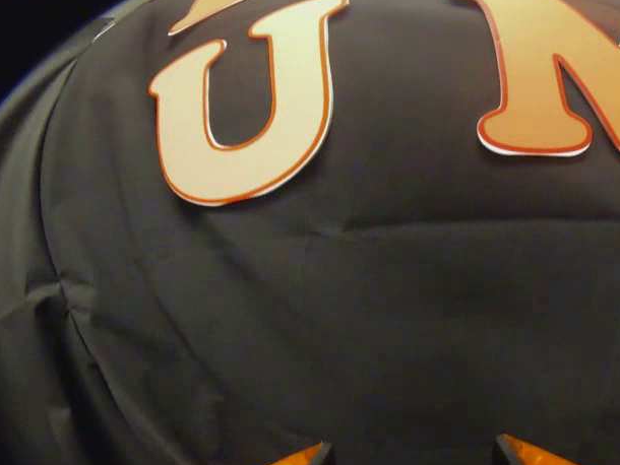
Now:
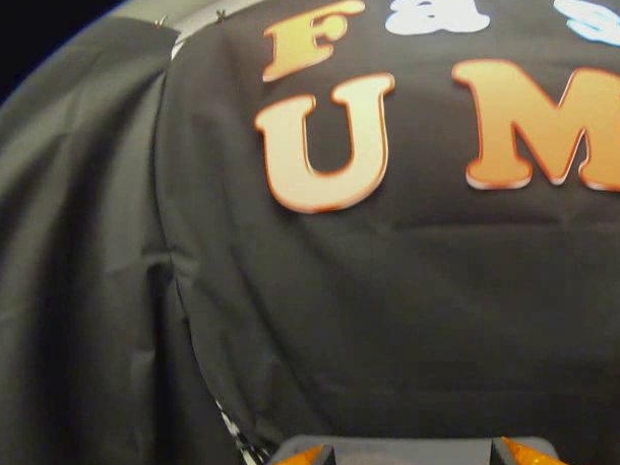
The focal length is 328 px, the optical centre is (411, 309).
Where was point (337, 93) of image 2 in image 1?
[258, 26]
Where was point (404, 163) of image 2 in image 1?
[362, 118]
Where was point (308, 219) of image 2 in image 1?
[216, 217]
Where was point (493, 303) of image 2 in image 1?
[515, 347]
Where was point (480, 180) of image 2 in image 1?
[503, 142]
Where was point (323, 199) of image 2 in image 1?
[234, 184]
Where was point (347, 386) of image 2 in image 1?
[305, 445]
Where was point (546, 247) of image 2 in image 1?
[604, 259]
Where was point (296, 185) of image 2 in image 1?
[195, 166]
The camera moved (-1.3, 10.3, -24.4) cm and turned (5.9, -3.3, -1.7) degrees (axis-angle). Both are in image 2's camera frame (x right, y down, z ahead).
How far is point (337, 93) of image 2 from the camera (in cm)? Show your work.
Match in image 1: (258, 26)
Lens distortion: too large to triangulate
Depth by eye ~ 52.2 cm
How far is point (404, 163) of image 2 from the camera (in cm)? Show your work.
Match in image 1: (362, 118)
Lens distortion: too large to triangulate
Depth by eye ~ 54.8 cm
